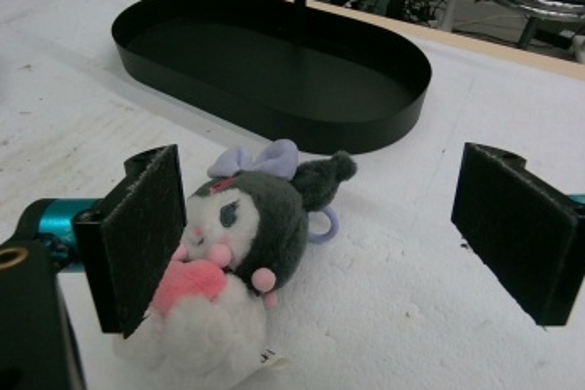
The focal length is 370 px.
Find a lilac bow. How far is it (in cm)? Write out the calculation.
Location: (275, 161)
Edges: (217, 159), (297, 159)
Apparent size = 297 - 217 = 80 px
Actual size: about 4.3 cm
Depth = focal length * actual size / apparent size = 370 * 4.3 / 80 = 19.9 cm
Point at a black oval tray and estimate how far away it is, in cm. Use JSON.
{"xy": [294, 70], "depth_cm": 33.6}
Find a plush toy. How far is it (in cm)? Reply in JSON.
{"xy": [195, 343], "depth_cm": 12.2}
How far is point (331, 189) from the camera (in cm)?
18.4
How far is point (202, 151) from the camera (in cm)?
26.4
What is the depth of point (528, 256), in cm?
8.2
